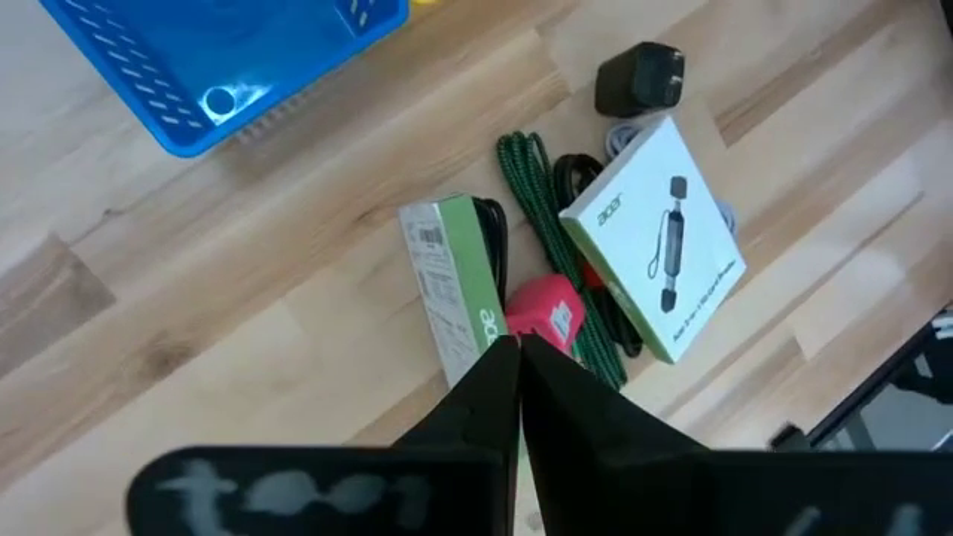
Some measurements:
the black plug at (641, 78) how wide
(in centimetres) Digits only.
4.8
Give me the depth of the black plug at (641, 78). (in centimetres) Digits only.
25.7
